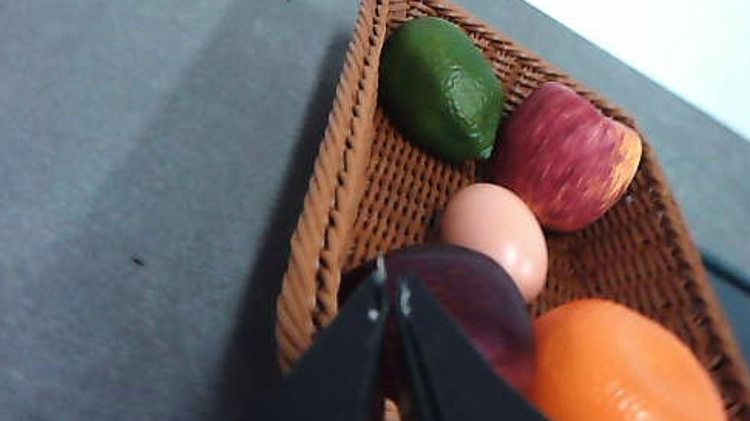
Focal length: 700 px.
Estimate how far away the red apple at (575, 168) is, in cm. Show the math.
True span ~ 7.0 cm
Edges: (505, 123), (620, 198)
Span in pixels = sqrt((620 - 505)**2 + (198 - 123)**2) = 137 px
Depth = focal length * true span / span in pixels = 700 * 7.0 / 137 = 35.8 cm
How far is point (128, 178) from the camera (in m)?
0.27
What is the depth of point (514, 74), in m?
0.43
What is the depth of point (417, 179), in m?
0.36
